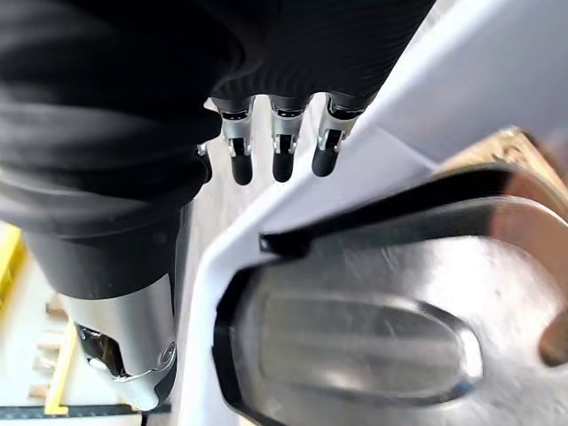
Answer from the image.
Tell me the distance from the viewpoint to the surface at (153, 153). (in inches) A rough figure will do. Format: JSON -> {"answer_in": 2}
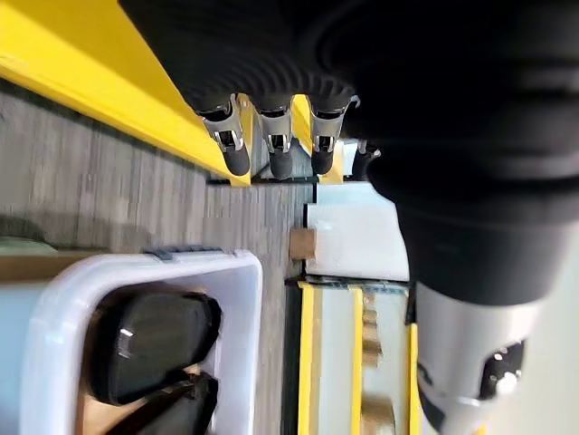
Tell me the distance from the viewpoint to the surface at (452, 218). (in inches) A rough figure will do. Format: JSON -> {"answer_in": 2}
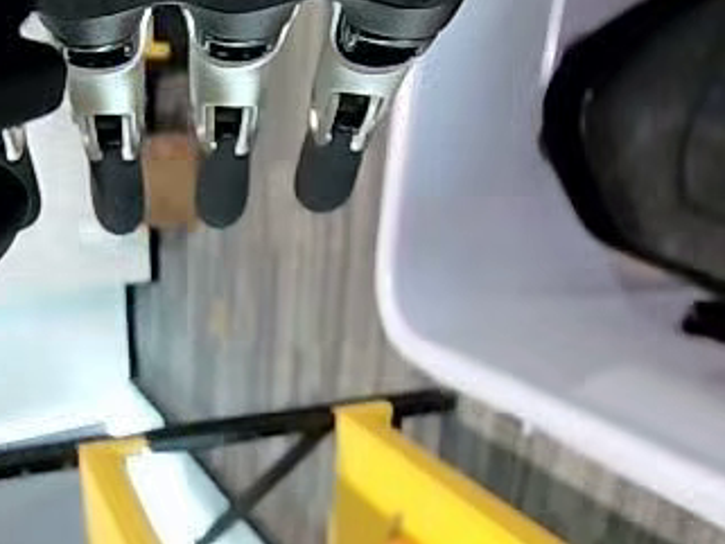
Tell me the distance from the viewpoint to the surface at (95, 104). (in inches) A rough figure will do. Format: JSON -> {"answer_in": 6}
